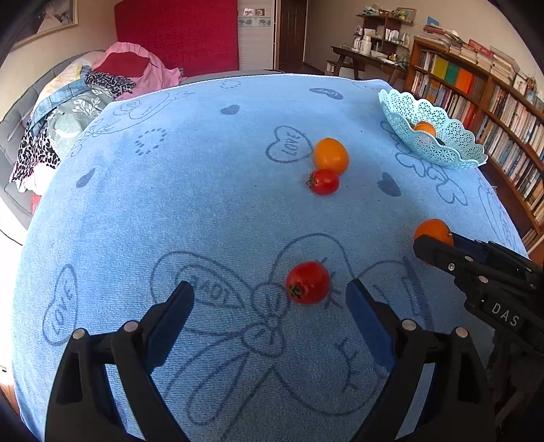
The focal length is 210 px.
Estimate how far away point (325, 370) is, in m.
0.109
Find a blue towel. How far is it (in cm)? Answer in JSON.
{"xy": [182, 183], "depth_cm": 19.2}
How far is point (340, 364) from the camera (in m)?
0.111
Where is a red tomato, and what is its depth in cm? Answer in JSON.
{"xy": [308, 281], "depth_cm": 12.2}
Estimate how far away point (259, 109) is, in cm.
29.1
